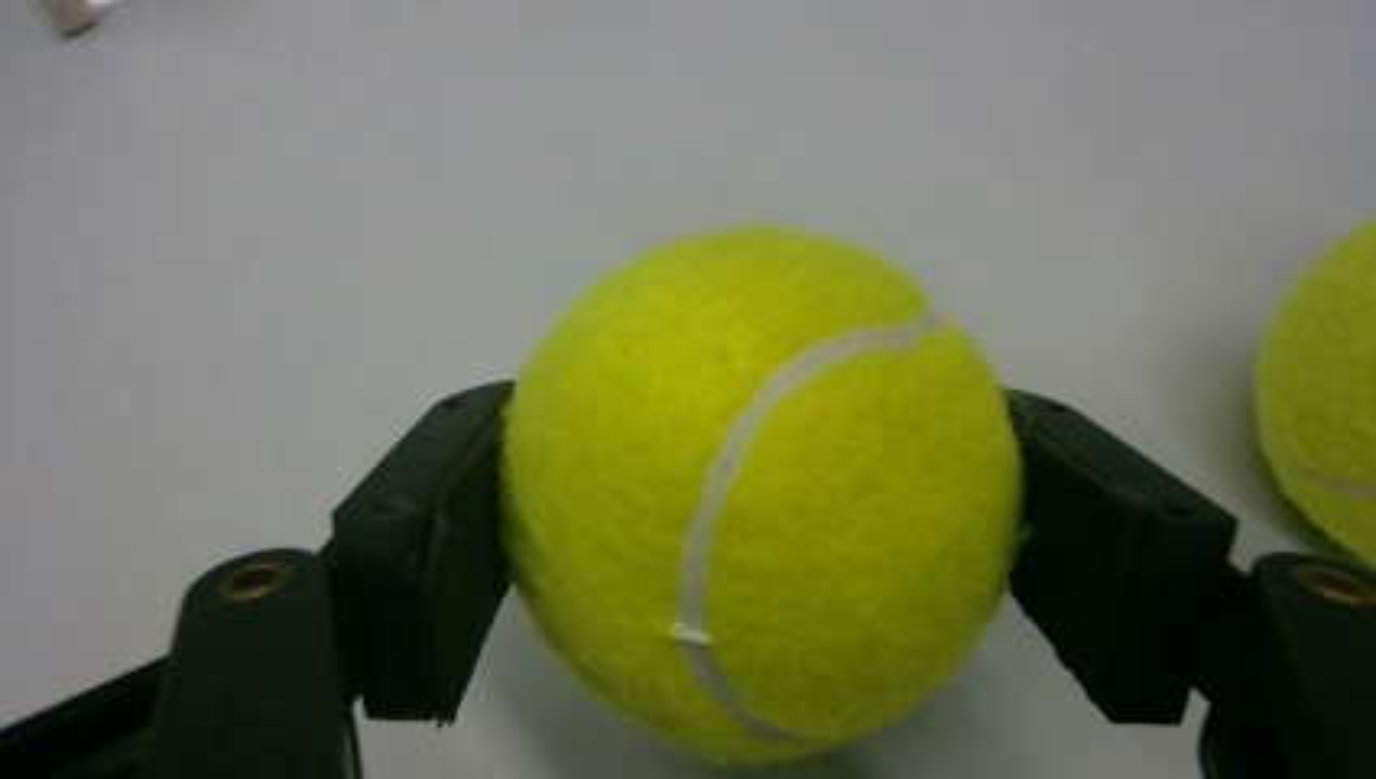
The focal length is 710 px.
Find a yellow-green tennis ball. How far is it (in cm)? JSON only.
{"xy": [761, 465], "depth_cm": 6.8}
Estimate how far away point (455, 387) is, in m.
0.147
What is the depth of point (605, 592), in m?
0.073
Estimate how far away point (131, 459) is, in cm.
14.3
